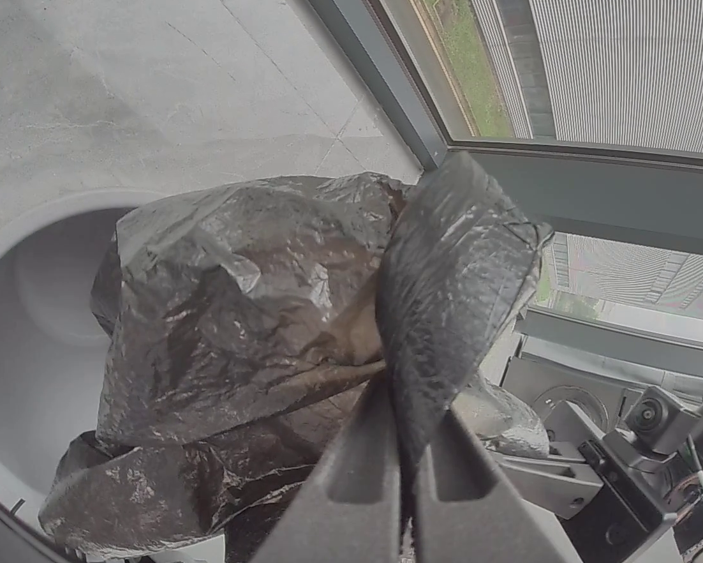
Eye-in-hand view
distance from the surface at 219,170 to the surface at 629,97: 64 centimetres
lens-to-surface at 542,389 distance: 179 centimetres
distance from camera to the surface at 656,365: 138 centimetres
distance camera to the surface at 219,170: 41 centimetres
